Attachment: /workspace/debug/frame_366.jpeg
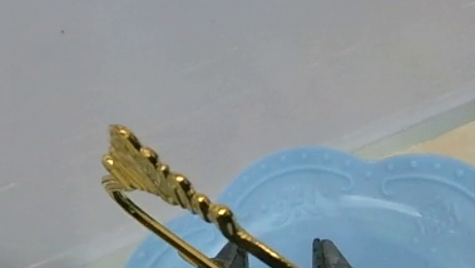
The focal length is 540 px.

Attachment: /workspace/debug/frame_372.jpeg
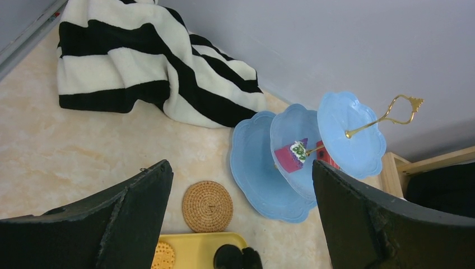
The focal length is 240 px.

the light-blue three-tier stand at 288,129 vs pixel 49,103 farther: the light-blue three-tier stand at 288,129
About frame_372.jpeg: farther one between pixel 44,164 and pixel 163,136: pixel 163,136
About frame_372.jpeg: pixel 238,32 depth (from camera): 0.571 meters
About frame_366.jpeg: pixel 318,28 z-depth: 0.394 meters
